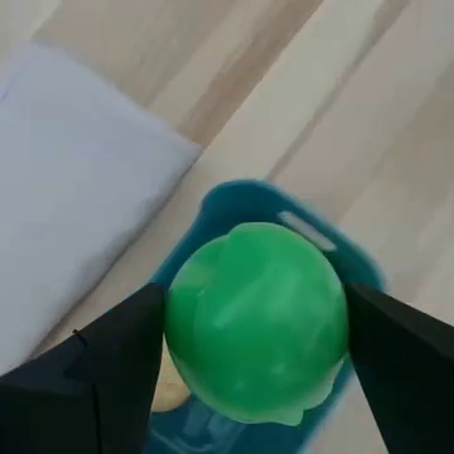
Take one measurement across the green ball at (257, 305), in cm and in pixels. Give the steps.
True size ≈ 4.1 cm
Endpoints: (251, 422), (262, 223)
Apparent size = √((262 − 251)² + (422 − 223)²) = 199 px
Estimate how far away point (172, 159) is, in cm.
23.4
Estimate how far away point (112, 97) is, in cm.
23.7
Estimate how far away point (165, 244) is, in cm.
24.3
